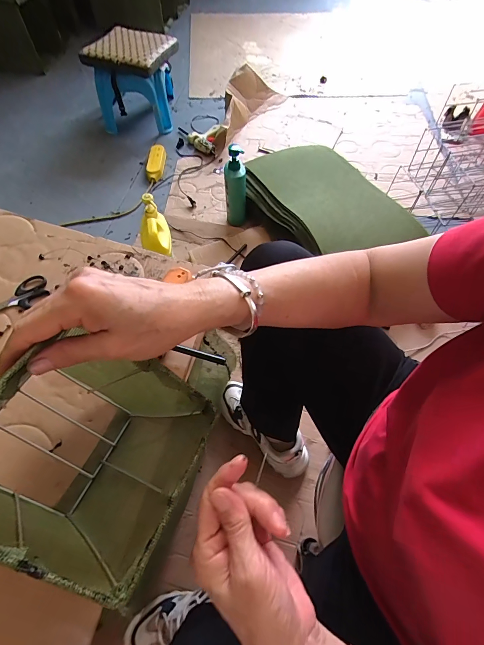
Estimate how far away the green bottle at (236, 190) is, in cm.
103.1
